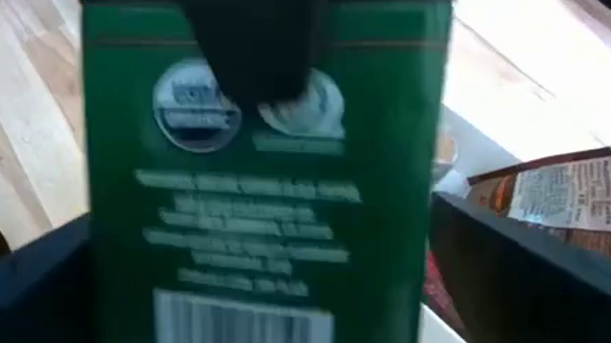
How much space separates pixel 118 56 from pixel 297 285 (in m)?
0.043

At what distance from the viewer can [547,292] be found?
0.082 metres

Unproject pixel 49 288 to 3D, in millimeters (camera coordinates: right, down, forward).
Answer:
(-39, 18, 65)

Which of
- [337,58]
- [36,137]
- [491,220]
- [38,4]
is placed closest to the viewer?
[337,58]

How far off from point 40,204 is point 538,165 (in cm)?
34.6

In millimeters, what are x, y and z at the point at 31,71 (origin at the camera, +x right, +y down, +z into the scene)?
(-235, -86, 355)

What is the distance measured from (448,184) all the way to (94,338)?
0.320m

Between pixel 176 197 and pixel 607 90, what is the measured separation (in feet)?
1.528

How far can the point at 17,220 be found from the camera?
0.308 meters

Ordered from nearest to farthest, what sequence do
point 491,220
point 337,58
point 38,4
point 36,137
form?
1. point 337,58
2. point 491,220
3. point 36,137
4. point 38,4

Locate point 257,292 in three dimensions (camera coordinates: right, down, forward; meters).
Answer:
(-0.007, 0.018, 0.069)

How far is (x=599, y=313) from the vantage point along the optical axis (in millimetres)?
72

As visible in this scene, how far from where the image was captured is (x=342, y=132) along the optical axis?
0.207ft

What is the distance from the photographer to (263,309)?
0.069 meters

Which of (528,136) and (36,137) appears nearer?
(36,137)

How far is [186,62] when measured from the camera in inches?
2.47

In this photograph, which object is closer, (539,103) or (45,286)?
(45,286)

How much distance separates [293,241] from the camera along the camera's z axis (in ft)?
0.218

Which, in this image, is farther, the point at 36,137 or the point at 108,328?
the point at 36,137

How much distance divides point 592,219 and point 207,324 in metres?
0.264

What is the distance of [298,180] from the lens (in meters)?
0.064

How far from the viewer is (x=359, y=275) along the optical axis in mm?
68
